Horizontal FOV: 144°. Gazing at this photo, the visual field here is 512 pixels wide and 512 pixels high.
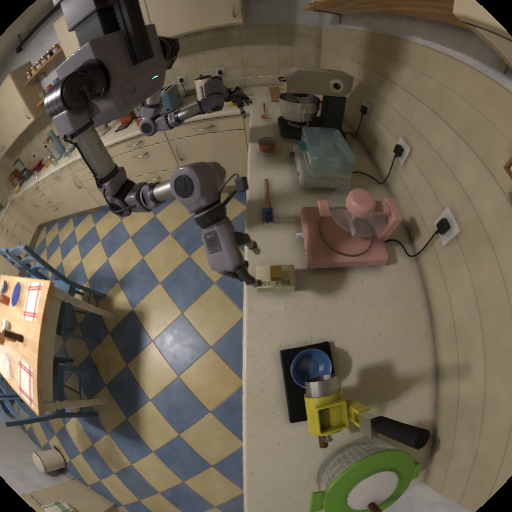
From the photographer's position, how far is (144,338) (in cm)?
133.5

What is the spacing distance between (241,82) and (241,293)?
1.785 metres

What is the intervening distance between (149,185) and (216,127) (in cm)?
107.5

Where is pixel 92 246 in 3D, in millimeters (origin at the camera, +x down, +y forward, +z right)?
(-108, 1793, -1864)

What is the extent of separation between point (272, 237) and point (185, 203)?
0.333 m

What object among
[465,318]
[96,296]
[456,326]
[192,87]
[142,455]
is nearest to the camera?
[465,318]

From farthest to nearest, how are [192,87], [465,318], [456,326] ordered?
[192,87] → [456,326] → [465,318]

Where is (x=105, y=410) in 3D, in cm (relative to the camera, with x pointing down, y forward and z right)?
(131.6, 102.8, -128.2)

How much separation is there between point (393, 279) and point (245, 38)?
1.885m

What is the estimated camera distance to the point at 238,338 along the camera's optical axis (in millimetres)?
1315

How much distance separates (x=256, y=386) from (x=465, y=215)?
2.290ft

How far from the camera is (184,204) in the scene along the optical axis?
348mm

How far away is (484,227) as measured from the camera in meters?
0.253

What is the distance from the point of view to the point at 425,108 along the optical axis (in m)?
0.353

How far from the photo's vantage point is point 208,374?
1.207m

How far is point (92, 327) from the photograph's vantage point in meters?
1.376

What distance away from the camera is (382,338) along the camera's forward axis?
17.95 inches

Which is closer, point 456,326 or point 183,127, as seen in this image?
point 456,326

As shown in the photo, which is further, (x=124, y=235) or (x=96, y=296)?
(x=124, y=235)

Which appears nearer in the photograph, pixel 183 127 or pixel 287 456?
pixel 287 456

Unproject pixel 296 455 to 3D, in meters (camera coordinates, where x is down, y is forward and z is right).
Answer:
(0.510, 0.333, 0.104)

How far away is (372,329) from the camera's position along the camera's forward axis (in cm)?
47.2

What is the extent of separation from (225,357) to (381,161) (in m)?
1.452
